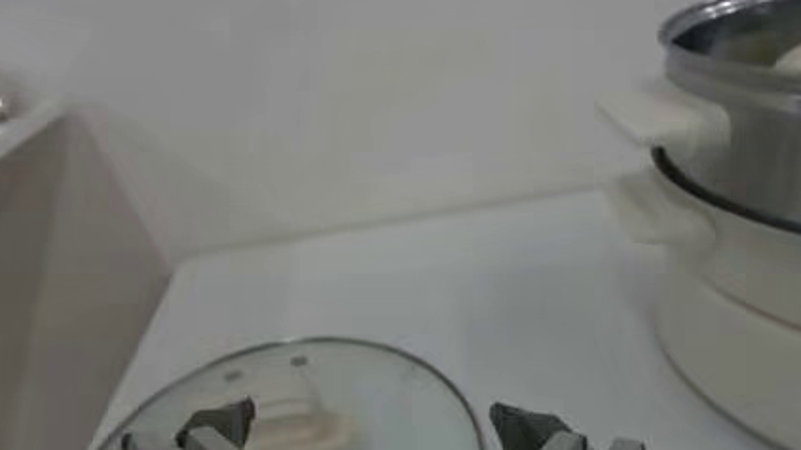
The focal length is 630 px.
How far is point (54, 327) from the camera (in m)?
0.792
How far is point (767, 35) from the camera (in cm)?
42.3
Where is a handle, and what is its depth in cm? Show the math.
Pixel: (661, 116)
Endpoints: (600, 112), (726, 112)
Apparent size = 726 - 600 = 126 px
Physical size: about 6.3 cm
Distance from the camera = focal length * physical size / apparent size = 630 * 6.3 / 126 = 31.5 cm
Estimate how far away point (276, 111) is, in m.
0.662
